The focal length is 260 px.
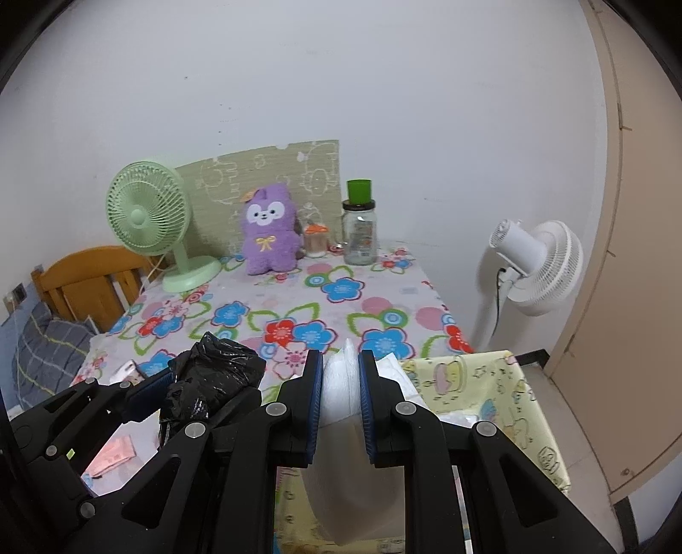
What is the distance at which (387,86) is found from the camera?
49.1cm

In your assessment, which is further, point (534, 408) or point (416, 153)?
point (416, 153)

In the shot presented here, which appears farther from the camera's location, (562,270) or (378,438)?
(562,270)

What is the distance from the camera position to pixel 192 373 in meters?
0.12

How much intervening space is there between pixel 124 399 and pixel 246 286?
0.47m

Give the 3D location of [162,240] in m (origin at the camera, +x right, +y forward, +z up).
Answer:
(-0.372, 0.458, 0.108)

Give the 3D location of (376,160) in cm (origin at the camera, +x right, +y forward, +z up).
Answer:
(9.4, 59.7, 33.1)

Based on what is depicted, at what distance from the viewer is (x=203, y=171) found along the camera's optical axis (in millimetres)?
576

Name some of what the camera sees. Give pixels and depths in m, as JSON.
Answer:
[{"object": "yellow cartoon-print box", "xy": [503, 396], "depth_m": 0.197}, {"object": "white fan", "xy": [537, 264], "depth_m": 0.544}, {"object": "white foam sheet", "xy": [341, 383], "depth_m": 0.107}]

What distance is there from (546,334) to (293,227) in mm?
1228

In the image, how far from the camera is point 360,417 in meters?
0.09

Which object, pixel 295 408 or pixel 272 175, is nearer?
pixel 295 408

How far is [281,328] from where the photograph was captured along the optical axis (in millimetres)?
418

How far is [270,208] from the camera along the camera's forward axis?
0.57m

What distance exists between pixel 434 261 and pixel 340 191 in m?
0.34

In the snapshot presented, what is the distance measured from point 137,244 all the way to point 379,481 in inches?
23.71

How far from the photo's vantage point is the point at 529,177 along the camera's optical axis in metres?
0.60

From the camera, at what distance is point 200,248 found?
0.69m
